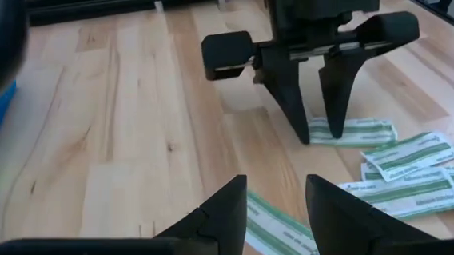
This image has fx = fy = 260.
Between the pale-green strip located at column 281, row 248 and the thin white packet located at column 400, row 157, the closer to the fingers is the pale-green strip.
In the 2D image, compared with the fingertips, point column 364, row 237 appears lower.
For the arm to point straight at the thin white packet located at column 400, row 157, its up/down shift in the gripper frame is 32 mm down.
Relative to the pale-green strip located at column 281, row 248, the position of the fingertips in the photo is higher.
